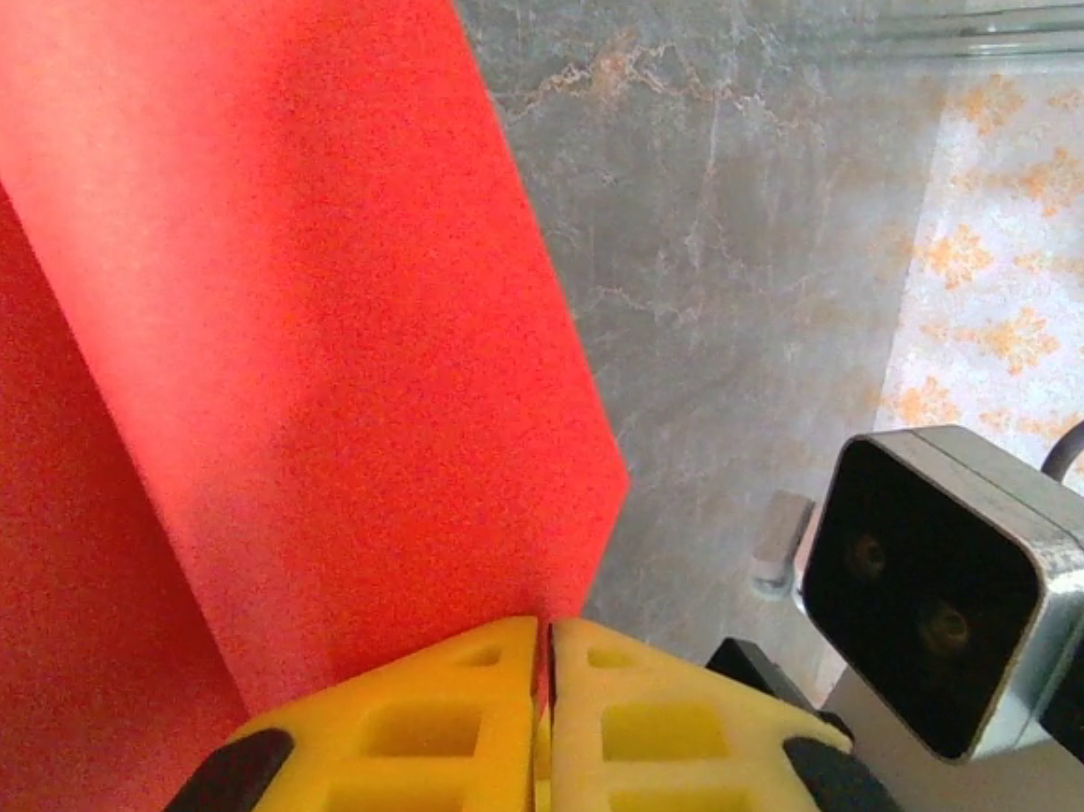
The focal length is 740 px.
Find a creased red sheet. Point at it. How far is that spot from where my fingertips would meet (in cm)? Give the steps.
Where the fingertips would meet: at (550, 661), depth ≈ 9.4 cm
Creased red sheet: at (245, 144), depth ≈ 6.4 cm
Forward = object depth - fingertip depth = 6.4 - 9.4 = -3.0 cm
Right of the fingertips ≈ -2.7 cm
Down from the fingertips ≈ -5.6 cm
Straight-line distance = √(forward² + right² + down²) = √((-3.0)² + (-2.7)² + (-5.6)²) = 6.9 cm
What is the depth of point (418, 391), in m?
0.077
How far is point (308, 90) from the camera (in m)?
0.067
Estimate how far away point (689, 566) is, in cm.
25.6
